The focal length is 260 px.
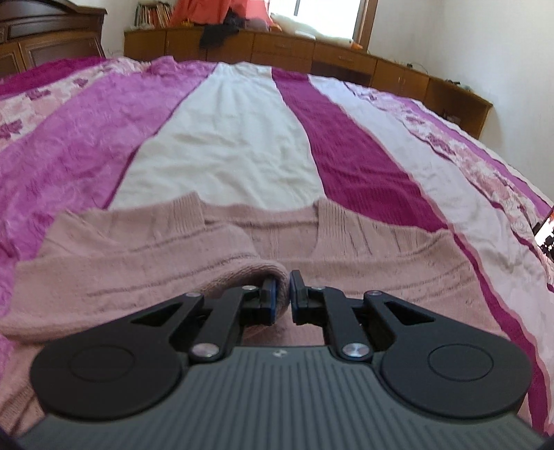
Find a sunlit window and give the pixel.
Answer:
(325, 15)

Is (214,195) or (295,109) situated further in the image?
(295,109)

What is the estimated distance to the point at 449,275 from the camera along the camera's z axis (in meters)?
0.233

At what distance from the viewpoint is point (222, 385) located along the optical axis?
0.047 meters

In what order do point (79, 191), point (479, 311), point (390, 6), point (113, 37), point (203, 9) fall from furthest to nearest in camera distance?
point (390, 6) > point (203, 9) > point (113, 37) > point (79, 191) > point (479, 311)

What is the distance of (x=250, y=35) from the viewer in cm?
178.9

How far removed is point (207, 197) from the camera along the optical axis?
0.303 m

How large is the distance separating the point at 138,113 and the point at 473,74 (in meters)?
2.667

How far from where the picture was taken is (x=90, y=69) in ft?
2.605

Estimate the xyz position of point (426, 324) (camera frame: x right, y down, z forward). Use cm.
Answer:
(4.5, 3.4, 6.4)

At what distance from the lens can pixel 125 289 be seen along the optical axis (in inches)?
6.34

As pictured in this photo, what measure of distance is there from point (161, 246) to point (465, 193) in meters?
0.533

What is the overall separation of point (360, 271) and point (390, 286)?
34 mm

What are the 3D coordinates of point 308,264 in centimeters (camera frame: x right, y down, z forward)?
(2.6, 4.7, 23.4)

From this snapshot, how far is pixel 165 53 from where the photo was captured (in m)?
1.750

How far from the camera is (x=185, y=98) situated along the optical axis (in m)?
0.614

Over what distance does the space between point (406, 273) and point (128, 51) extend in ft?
8.356

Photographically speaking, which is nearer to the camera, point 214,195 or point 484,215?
point 214,195
